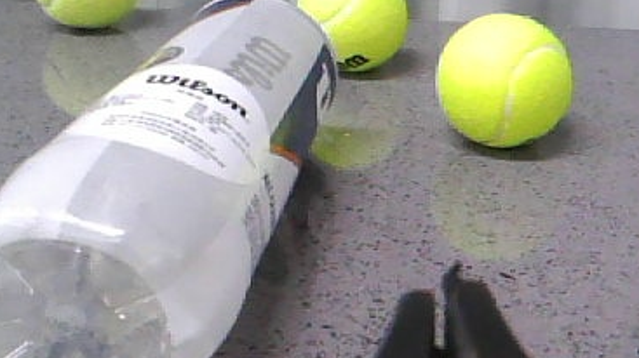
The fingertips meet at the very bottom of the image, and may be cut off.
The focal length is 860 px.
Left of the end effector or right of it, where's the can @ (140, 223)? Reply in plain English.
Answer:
The side of the gripper that the can @ (140, 223) is on is the left.
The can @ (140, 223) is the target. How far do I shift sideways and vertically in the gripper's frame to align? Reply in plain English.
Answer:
In gripper coordinates, pointing the fingers straight at the can @ (140, 223) calls for a shift of 7.7 centimetres left and 3.2 centimetres down.
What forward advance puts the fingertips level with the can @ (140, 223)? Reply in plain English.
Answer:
Along the gripper's pointing direction, the can @ (140, 223) lies ahead of the fingertips by 9.7 centimetres.
